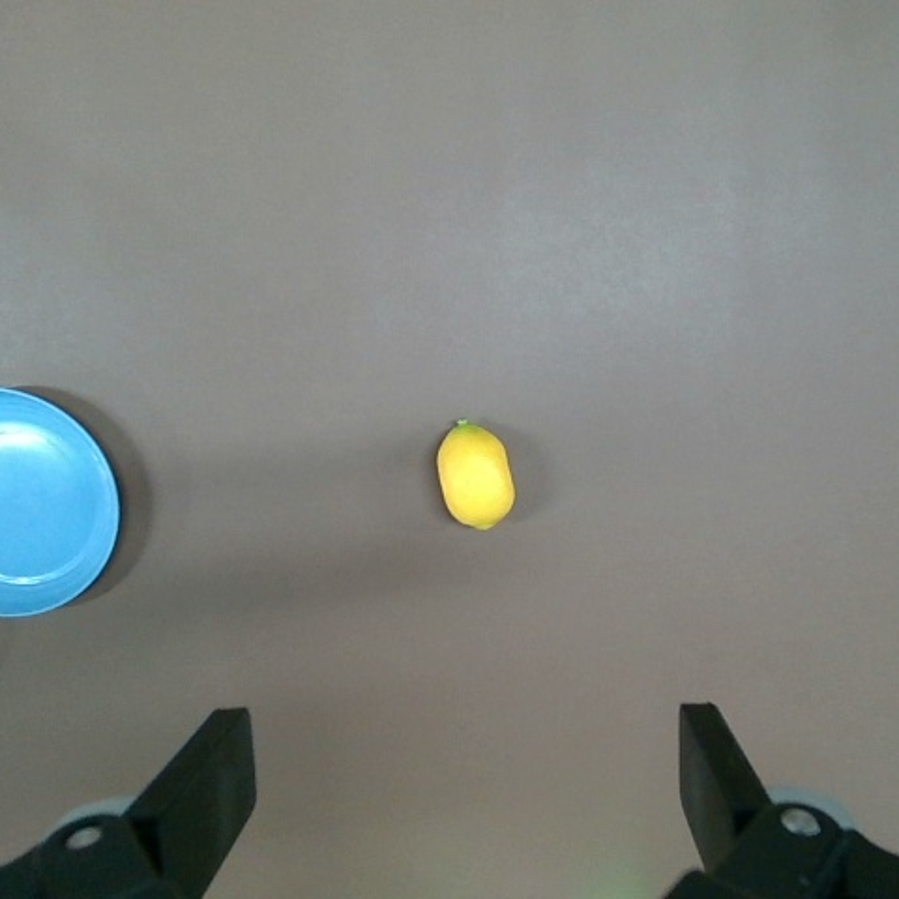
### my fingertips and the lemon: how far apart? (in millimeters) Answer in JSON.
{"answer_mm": 432}

